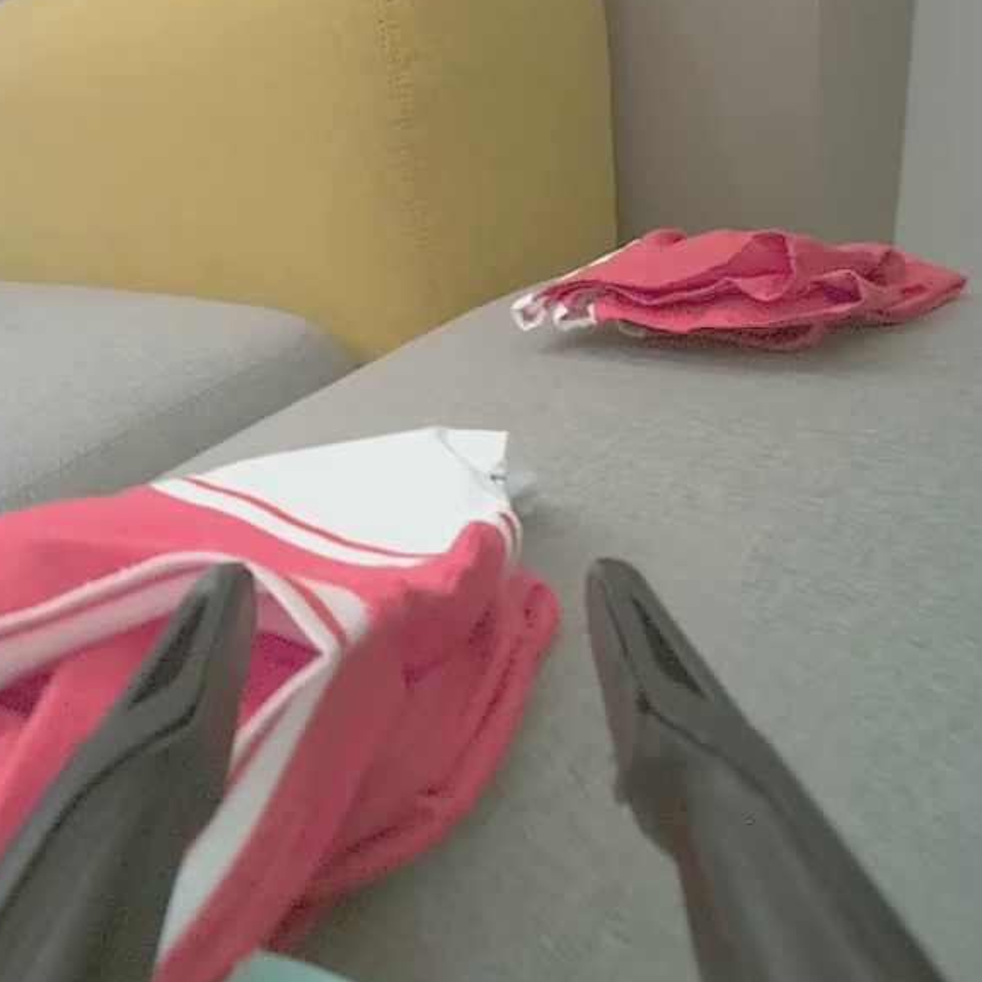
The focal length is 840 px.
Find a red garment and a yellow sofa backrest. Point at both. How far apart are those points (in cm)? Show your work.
Red garment: at (759, 290), depth ~ 36.9 cm
Yellow sofa backrest: at (273, 115), depth ~ 72.6 cm
Offset across the image ~ 37.5 cm
Depth offset = 72.6 - 36.9 = 35.7 cm
Straight-line distance = sqrt(offset across the image**2 + depth offset**2) = sqrt(37.5**2 + 35.7**2) = 51.8 cm
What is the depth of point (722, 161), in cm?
80.2
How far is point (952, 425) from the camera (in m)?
0.324
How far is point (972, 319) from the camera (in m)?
0.408
